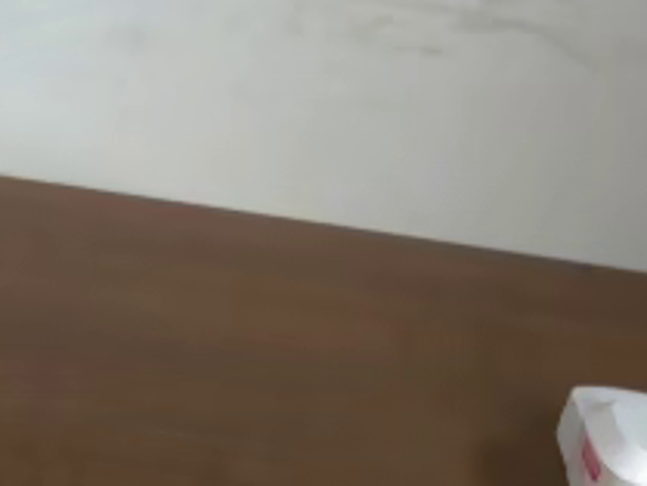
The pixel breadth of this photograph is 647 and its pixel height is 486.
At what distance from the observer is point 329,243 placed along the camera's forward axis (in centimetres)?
61.9

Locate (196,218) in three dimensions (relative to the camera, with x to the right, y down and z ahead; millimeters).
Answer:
(-79, -15, 617)

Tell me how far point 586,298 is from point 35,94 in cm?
34.0

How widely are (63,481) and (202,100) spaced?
0.29 meters

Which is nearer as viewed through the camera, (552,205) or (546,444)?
(546,444)

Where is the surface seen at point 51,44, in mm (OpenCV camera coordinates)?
(-161, -119, 585)

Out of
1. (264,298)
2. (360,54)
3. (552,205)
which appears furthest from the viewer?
(552,205)

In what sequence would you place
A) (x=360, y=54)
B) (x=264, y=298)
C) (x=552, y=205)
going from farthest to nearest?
(x=552, y=205) > (x=360, y=54) > (x=264, y=298)

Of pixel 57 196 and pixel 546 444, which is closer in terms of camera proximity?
pixel 546 444

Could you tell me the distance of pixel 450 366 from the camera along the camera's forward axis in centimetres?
51.0

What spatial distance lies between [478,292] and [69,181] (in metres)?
0.25

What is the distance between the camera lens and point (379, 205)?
636mm

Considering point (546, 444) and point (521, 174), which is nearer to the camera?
point (546, 444)

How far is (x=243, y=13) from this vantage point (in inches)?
22.99

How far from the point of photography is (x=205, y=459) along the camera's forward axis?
403 mm

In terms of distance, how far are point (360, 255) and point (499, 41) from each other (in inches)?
5.50

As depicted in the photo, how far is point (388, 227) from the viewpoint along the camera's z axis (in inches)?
25.30

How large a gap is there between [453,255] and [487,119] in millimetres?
81

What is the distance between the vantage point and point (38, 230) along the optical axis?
560 mm

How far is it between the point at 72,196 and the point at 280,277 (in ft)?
0.48

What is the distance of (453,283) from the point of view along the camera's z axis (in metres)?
0.60

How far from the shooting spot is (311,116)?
24.04 inches

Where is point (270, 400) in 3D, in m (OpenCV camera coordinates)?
(-0.024, 0.070, 0.451)
